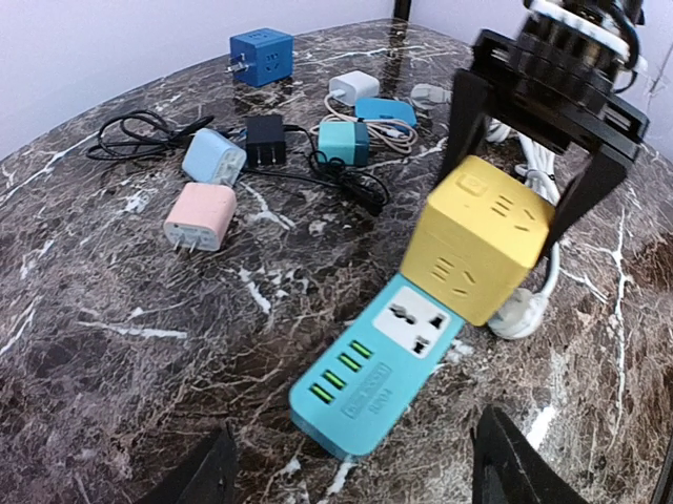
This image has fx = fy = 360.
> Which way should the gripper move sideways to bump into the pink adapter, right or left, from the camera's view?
Left.
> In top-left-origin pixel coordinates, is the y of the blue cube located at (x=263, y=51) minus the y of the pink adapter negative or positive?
Negative.
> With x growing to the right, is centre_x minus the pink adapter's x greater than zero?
Yes.
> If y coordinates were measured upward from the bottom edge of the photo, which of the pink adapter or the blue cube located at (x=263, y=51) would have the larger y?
The blue cube.
